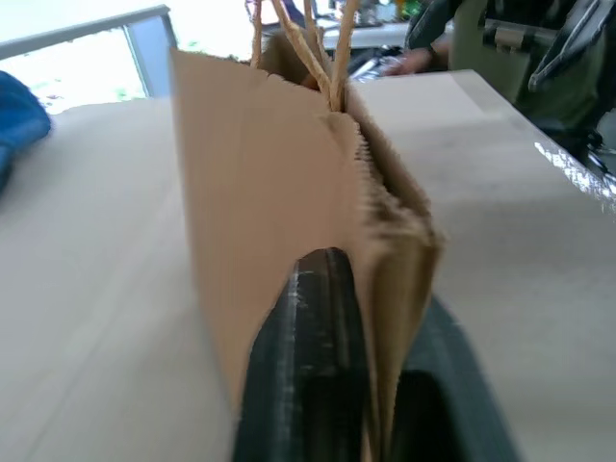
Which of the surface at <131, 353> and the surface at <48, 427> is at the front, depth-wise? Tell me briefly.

Pretty sure it's the surface at <48, 427>.

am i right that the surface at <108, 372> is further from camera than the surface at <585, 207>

No

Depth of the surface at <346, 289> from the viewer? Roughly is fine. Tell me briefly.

Around 0.07 meters.

